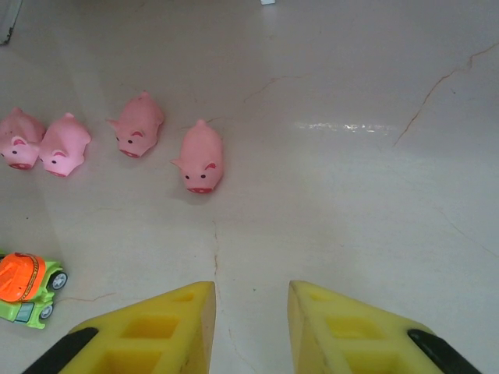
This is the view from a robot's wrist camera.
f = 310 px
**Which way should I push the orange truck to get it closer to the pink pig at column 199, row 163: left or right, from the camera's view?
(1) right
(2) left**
(1) right

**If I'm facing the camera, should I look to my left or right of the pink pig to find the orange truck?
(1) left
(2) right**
(2) right

